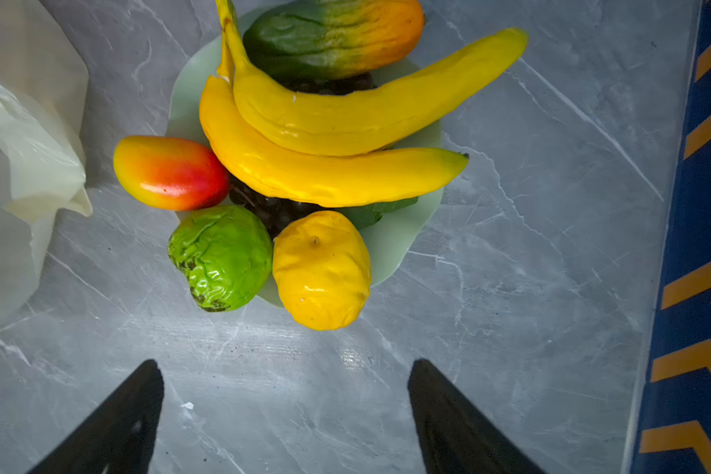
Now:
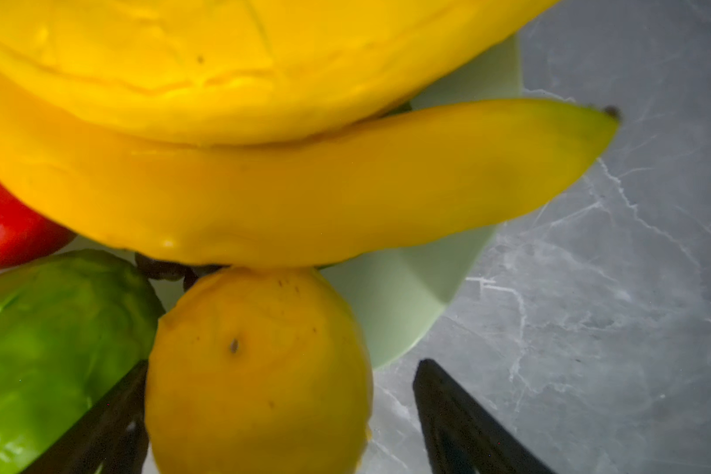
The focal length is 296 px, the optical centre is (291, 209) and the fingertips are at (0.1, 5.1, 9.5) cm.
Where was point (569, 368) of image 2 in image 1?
[491, 318]
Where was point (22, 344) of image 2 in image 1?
[231, 230]
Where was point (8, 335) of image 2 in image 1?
[225, 226]
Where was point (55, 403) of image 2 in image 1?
[241, 257]
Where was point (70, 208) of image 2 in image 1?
[262, 175]
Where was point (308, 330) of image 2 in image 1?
[346, 233]
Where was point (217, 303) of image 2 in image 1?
[305, 226]
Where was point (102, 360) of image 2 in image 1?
[257, 248]
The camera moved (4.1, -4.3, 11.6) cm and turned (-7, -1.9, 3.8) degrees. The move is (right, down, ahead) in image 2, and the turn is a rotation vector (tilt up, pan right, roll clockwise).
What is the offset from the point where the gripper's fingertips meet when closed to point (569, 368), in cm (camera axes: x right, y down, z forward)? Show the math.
Match in image 1: (491, 318)
Lens distortion: small
With the camera's turn undone = (491, 318) rotated by (7, 1.9, -3.8) degrees = (504, 267)
Disparity in y = 267 - 368 = -101 px
Pixels from centre = 267 - 209 = 58 px
Depth = (focal length * move down - pixels from centre * move ahead) / disparity = (296 * (-4.3) - 58 * 11.6) / (-101) = (-1272.8 - 672.8) / (-101) = -1945.6 / (-101) = 19.3 cm
Right of the camera ~ 18.2 cm
Down from the camera ~ 9.8 cm
Offset = (right, down, depth) - fingertips = (18.2, 9.8, 19.3) - (0.1, 5.1, 9.5) = (18.1, 4.7, 9.8) cm
Between the fingers? no
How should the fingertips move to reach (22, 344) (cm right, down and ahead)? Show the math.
Match in image 1: (231, 230)
Lens distortion: small
With the camera's turn undone = (231, 230) rotated by (7, 1.9, -3.8) degrees = (242, 197)
Disparity in x = 242 - 22 = 220 px
Pixels from centre = 242 - 291 = -49 px
Depth = (focal length * move right - pixels from centre * move ahead) / disparity = (296 * 4.1 - (-49) * 11.6) / 220 = (1213.6 - (-568.4)) / 220 = 1782 / 220 = 8.1 cm
Right of the camera ~ -7.4 cm
Down from the camera ~ 3.5 cm
Offset = (right, down, depth) - fingertips = (-7.4, 3.5, 8.1) - (0.1, 5.1, 9.5) = (-7.5, -1.6, -1.4) cm
Between the fingers? no
